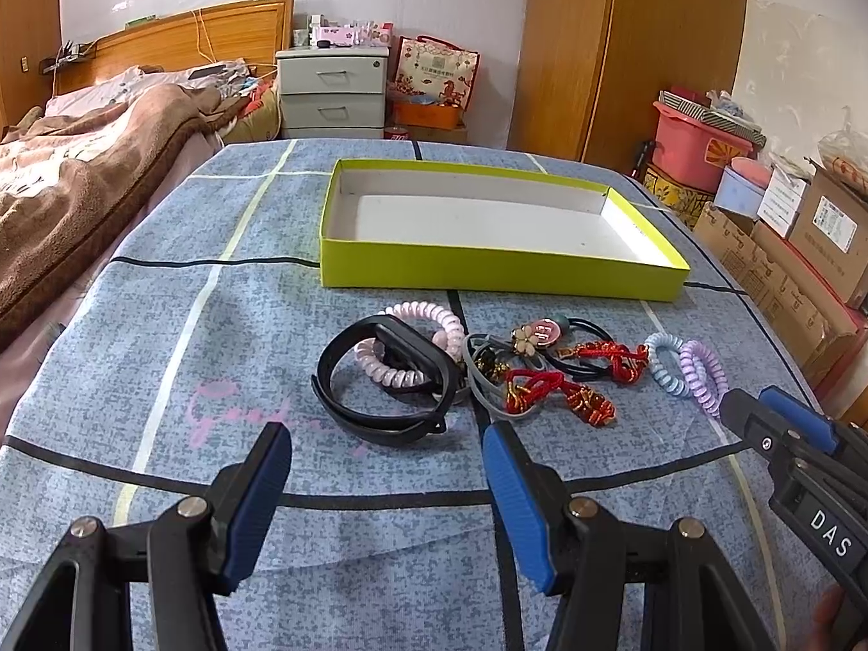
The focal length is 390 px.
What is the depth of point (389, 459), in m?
0.16
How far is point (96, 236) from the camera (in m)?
0.47
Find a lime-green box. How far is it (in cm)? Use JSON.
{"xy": [396, 222], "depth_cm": 30.7}
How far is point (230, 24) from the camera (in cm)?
127.6
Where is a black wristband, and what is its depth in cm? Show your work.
Location: (393, 430)
Edges: (354, 434), (422, 335)
Span in the image = √((422 - 354)² + (434 - 335)²) = 120 px
Physical span ≈ 5.3 cm
Depth = focal length × physical span / span in the image = 390 × 5.3 / 120 = 17.2 cm
